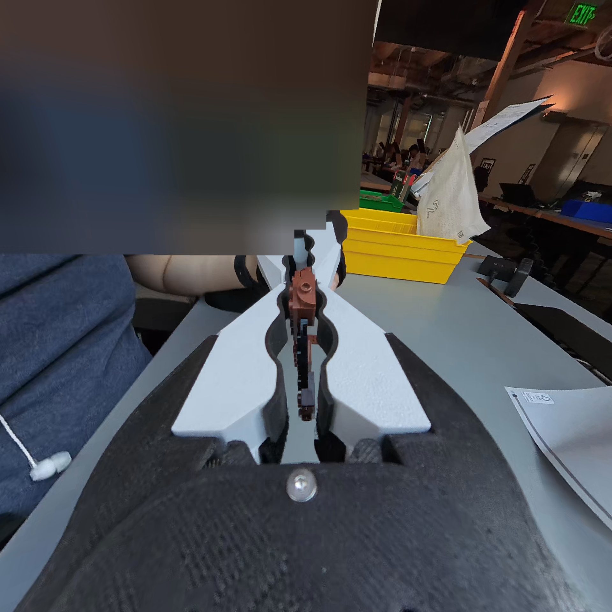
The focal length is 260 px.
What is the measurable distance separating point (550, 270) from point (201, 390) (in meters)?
2.916

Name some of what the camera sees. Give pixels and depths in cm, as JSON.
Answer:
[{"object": "white paper bag", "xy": [447, 195], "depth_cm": 54.7}]

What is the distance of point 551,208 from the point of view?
6.819ft

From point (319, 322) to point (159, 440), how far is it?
0.213 ft

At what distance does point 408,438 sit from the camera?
6.2cm

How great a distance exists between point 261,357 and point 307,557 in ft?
0.169

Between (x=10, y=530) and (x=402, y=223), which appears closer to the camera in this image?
(x=10, y=530)

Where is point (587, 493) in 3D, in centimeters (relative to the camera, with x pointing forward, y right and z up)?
(20.2, 22.2, -14.8)

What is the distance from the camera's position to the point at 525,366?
1.177 ft

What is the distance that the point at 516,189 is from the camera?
2069 millimetres

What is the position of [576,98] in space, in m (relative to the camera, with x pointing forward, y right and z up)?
(4.741, 4.988, 3.829)

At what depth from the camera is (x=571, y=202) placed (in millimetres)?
1871

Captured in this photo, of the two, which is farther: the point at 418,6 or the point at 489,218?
the point at 418,6

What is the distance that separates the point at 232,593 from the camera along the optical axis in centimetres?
3.8

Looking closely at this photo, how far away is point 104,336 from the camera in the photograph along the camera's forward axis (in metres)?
0.253

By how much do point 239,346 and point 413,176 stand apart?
1.192m

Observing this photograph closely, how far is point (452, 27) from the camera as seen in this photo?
3.712 m
